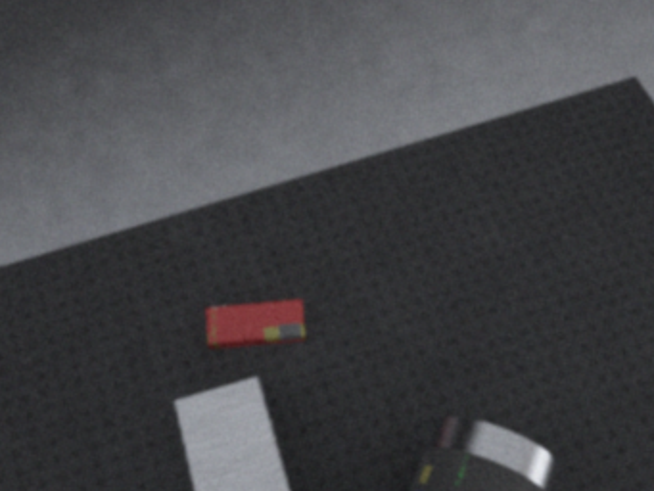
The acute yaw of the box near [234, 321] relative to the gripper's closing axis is 4 deg.
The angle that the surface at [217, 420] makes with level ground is 0 deg.
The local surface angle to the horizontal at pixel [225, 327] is 0 deg.
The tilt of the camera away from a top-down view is 29 deg.
